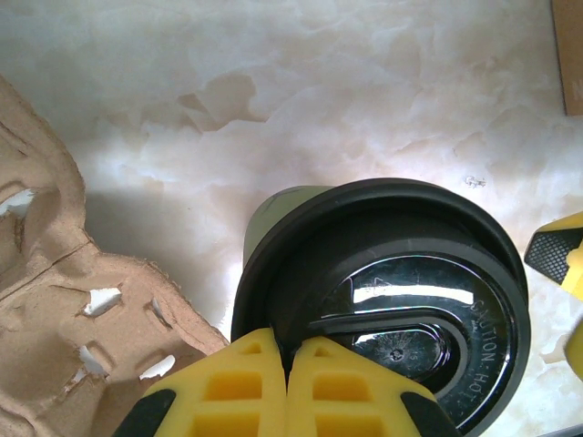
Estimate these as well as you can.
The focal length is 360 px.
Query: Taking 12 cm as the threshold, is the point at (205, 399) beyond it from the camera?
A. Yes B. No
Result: B. No
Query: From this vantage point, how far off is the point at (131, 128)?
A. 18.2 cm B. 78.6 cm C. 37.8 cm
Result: A. 18.2 cm
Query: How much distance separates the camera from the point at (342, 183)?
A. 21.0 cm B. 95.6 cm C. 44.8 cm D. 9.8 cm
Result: A. 21.0 cm
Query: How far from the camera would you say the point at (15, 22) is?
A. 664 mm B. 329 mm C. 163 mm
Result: C. 163 mm
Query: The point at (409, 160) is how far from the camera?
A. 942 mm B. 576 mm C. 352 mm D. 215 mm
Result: D. 215 mm
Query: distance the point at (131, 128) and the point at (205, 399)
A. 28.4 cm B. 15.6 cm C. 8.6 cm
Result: B. 15.6 cm
